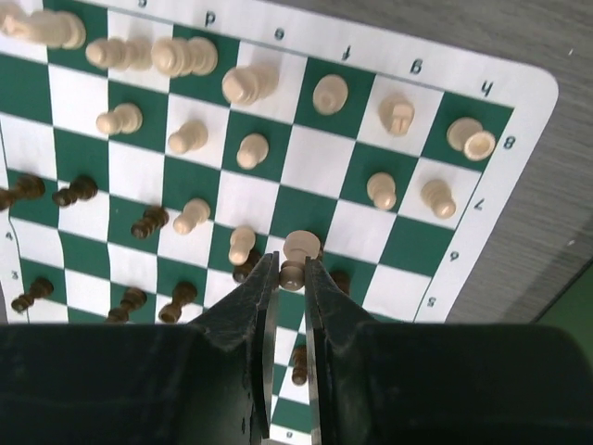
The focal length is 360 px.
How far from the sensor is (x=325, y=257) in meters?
0.24

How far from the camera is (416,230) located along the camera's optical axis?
0.731 feet

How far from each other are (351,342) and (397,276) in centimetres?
20.6

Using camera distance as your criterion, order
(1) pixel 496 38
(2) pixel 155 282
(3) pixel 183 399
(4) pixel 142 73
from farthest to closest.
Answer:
(2) pixel 155 282 → (4) pixel 142 73 → (1) pixel 496 38 → (3) pixel 183 399

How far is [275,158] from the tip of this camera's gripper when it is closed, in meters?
0.09

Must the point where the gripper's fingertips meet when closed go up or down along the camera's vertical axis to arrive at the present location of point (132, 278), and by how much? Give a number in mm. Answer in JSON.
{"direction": "down", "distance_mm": 24}

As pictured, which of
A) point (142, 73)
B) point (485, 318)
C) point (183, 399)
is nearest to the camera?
point (183, 399)

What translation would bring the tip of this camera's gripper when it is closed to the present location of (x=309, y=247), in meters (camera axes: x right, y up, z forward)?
(0.007, 0.007, 0.005)

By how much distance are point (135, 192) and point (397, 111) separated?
17.2cm

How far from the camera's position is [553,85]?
7.11 inches

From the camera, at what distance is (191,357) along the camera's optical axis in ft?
0.13

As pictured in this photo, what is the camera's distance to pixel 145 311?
281 millimetres

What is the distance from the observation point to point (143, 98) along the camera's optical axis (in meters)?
0.21

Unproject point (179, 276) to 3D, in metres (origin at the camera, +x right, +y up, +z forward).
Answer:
(-0.086, -0.039, 0.261)

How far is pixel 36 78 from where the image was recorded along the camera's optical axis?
0.21 m

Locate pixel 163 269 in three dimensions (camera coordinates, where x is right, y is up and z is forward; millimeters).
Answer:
(-97, -34, 261)

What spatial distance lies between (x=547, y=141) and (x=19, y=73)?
0.997ft

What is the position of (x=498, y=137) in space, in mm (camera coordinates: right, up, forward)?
(108, 45, 194)

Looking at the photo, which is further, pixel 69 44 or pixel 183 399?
pixel 69 44

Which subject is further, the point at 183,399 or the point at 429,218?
the point at 429,218

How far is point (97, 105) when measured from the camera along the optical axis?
216 mm

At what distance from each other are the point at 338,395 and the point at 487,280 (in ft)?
0.69

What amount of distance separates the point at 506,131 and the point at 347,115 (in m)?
0.09

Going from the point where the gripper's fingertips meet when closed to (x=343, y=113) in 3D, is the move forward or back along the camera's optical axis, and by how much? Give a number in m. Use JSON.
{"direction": "forward", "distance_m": 0.050}

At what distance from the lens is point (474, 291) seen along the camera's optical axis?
0.24 metres

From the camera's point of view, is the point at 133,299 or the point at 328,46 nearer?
the point at 328,46

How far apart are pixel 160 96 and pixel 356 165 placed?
120 millimetres
